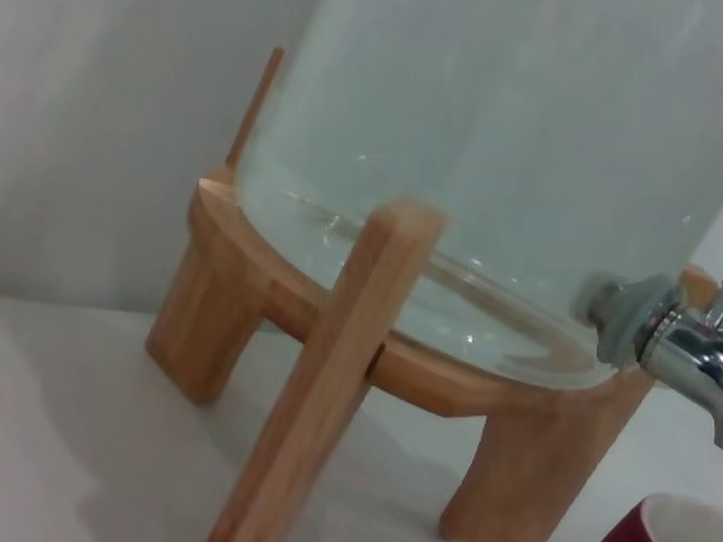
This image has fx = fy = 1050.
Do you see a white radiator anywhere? no
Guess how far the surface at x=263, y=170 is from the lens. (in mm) Seen from the camera, the surface at x=263, y=170 lies at a depth of 323 millimetres.
